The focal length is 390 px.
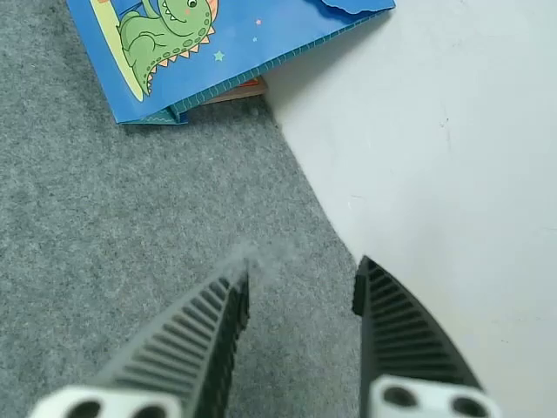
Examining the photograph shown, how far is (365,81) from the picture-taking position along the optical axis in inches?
15.83

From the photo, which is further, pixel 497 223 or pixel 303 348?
pixel 303 348

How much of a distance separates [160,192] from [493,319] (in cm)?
35.2

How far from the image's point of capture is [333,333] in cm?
43.6

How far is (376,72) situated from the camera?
0.392 metres

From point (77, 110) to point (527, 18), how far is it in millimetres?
380

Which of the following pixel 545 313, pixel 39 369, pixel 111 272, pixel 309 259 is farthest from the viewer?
pixel 309 259

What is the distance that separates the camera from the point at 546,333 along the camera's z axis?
1.196 ft

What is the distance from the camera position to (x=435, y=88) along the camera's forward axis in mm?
360

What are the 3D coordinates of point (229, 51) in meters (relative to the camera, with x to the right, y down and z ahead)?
(-0.044, -0.143, 0.356)

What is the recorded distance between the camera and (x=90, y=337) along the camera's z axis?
0.302m

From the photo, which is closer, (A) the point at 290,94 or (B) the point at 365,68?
(B) the point at 365,68

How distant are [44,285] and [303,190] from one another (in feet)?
0.951

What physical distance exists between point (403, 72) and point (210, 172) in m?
0.215

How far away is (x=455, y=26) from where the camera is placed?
332 millimetres

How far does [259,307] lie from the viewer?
0.393 m

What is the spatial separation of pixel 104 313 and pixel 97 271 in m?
0.034

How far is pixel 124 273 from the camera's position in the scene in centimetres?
33.1

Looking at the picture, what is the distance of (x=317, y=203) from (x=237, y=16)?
23.0 centimetres

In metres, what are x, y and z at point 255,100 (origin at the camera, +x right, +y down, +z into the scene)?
(-0.028, -0.136, 0.488)

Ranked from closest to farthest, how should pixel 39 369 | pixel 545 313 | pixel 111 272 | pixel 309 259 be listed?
pixel 39 369
pixel 111 272
pixel 545 313
pixel 309 259

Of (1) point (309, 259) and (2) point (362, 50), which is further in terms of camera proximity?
(1) point (309, 259)

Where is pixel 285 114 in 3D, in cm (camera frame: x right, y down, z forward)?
(1.0, -11.8, 48.7)
